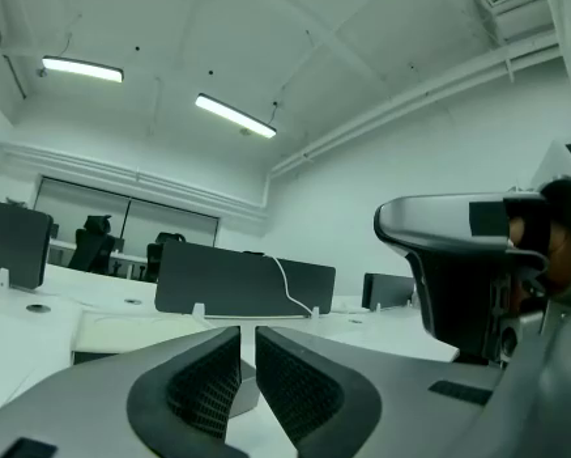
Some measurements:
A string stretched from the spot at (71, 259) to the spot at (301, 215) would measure 10 ft.
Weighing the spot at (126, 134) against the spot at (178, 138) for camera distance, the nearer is the spot at (126, 134).
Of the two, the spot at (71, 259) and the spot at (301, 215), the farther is the spot at (301, 215).
